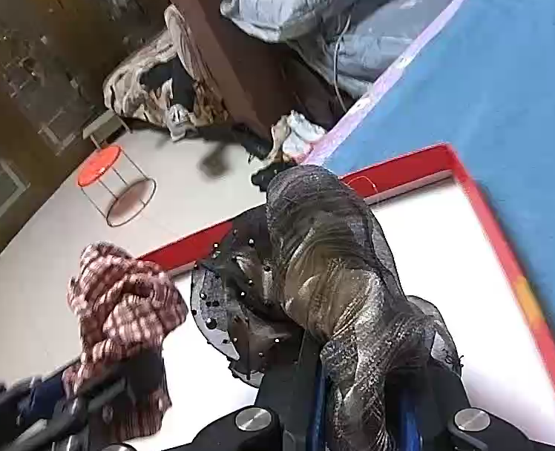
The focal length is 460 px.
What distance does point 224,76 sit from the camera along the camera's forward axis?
1736 mm

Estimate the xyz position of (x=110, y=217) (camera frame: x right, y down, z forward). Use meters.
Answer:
(-0.904, -0.037, 2.345)

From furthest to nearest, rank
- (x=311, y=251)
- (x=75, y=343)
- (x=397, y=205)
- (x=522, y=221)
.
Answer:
(x=75, y=343) > (x=397, y=205) > (x=522, y=221) > (x=311, y=251)

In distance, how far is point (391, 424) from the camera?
88mm

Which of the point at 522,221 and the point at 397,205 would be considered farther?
the point at 397,205

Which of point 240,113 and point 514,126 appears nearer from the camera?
point 514,126

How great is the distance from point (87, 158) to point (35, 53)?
2.962 feet

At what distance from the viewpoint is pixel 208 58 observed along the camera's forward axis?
5.624ft

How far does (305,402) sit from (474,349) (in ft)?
0.476

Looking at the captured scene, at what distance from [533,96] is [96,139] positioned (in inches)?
122.35

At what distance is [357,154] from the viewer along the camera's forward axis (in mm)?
352

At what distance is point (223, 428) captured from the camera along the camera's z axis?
76 mm

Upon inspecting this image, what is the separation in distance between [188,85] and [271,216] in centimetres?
194.3

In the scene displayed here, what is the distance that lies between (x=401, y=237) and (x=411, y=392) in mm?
188

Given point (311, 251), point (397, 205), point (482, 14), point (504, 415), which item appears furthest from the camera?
point (482, 14)

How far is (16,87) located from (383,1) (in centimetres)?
259.0

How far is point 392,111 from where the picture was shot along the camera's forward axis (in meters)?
0.370

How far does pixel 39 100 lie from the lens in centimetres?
290.3

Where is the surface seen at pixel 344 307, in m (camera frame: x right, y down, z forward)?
(0.014, 0.018, 0.098)

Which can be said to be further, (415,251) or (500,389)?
(415,251)

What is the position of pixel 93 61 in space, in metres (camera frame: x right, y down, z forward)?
(-1.432, -1.205, 3.086)

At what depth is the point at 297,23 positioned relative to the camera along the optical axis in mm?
1366

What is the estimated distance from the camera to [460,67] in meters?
0.375
